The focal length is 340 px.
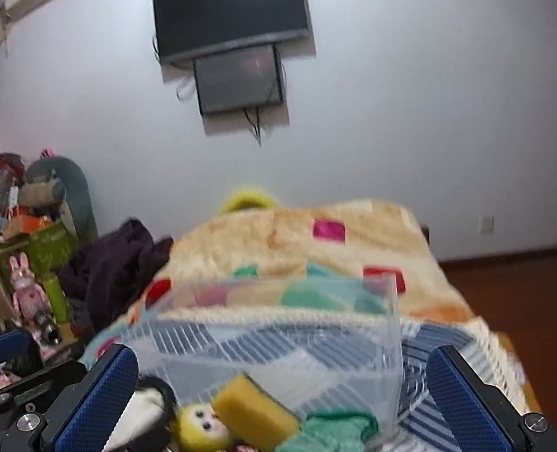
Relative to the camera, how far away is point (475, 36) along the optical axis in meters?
1.36

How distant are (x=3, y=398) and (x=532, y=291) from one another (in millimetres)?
1950

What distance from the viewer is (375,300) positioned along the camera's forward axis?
38.5cm

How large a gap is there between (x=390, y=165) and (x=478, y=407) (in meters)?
1.65

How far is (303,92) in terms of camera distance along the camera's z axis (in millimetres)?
1543

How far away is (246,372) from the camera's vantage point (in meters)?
0.25

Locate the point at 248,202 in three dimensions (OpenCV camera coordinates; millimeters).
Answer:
(-148, -118, 1685)

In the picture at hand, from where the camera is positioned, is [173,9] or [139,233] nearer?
[139,233]

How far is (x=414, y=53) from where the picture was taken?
56.49 inches

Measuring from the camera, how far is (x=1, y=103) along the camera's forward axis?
1.63 m

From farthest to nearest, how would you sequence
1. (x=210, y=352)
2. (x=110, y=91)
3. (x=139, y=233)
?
(x=110, y=91)
(x=139, y=233)
(x=210, y=352)

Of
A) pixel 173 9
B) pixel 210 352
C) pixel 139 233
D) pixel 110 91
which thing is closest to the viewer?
pixel 210 352

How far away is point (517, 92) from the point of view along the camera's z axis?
1.42 m

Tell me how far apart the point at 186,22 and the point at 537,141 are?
6.311ft

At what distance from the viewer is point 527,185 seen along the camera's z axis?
155.7 centimetres

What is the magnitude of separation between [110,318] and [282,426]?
0.74m

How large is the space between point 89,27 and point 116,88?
0.45 meters

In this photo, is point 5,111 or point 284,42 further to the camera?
point 5,111

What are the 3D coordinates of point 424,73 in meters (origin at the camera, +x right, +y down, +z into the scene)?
(0.702, -0.757, 1.460)

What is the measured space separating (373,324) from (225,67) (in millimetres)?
1413

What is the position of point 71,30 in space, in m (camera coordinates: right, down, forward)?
(-1.180, -1.158, 1.496)

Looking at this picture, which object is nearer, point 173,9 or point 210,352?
point 210,352

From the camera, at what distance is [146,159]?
168.8cm
